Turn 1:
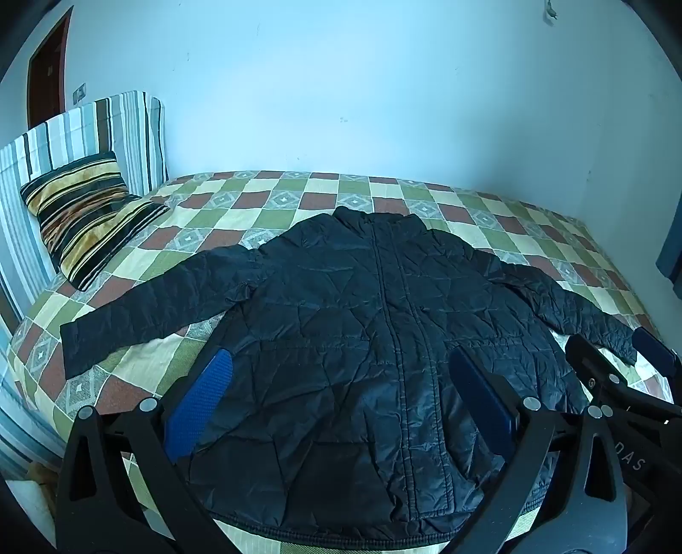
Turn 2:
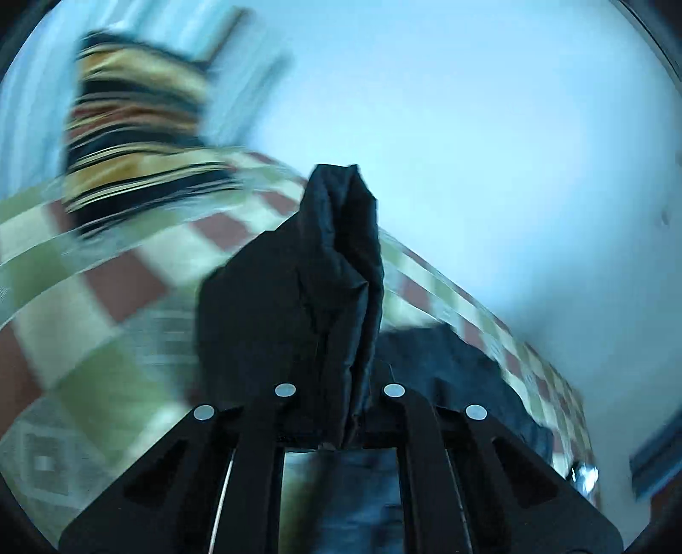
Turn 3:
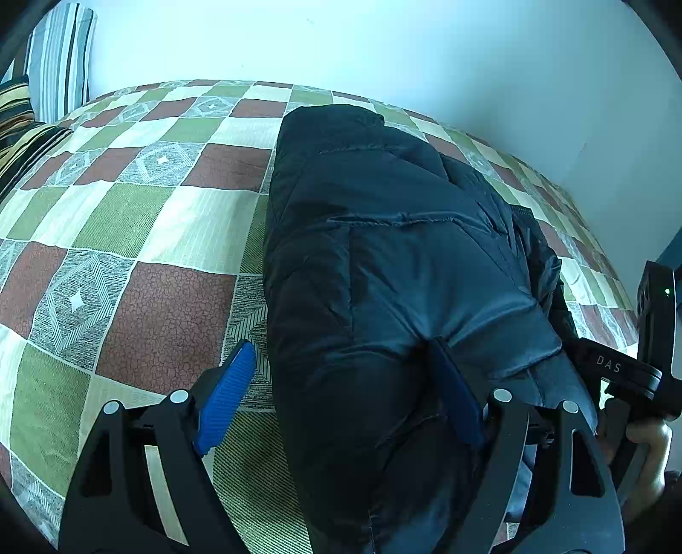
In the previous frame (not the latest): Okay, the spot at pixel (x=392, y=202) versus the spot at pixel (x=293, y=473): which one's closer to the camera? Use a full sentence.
Between the spot at pixel (x=392, y=202) and the spot at pixel (x=293, y=473), the one that comes first in depth is the spot at pixel (x=293, y=473).
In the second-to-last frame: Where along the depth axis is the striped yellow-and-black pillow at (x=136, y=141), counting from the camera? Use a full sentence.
The striped yellow-and-black pillow at (x=136, y=141) sits 11.3 inches from the camera.
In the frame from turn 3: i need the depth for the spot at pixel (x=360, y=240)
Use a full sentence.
Looking through the camera, the spot at pixel (x=360, y=240) is about 4.9 inches away.
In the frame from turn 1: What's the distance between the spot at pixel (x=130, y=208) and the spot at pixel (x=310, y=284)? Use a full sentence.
The vector from the spot at pixel (x=130, y=208) to the spot at pixel (x=310, y=284) has a length of 25.5 inches.
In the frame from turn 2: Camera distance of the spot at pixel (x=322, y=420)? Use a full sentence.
Along the camera's viewing axis, the spot at pixel (x=322, y=420) is 2.7 inches out.
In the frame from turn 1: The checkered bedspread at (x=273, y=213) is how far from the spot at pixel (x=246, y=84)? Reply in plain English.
Straight-line distance, the spot at pixel (x=246, y=84) to the checkered bedspread at (x=273, y=213): 22.6 inches.
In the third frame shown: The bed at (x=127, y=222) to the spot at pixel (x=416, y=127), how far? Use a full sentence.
The estimated distance from the spot at pixel (x=416, y=127) to the bed at (x=127, y=222) is 23.6 inches.
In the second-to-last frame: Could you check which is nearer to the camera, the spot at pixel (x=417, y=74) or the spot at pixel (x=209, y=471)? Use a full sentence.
Looking at the spot at pixel (x=417, y=74) and the spot at pixel (x=209, y=471), what sits nearer the lens is the spot at pixel (x=209, y=471).
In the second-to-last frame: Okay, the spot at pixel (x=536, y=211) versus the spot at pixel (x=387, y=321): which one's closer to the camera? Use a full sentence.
Between the spot at pixel (x=536, y=211) and the spot at pixel (x=387, y=321), the lens is nearest to the spot at pixel (x=387, y=321).
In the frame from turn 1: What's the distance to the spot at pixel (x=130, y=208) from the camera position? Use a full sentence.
The spot at pixel (x=130, y=208) is at a depth of 22.9 inches.
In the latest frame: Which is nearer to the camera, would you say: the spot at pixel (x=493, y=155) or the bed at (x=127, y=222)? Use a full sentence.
Out of the spot at pixel (x=493, y=155) and the bed at (x=127, y=222), closest to the camera is the bed at (x=127, y=222).
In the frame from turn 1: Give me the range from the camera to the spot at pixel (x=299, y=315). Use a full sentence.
The spot at pixel (x=299, y=315) appears at a camera distance of 14.3 inches.
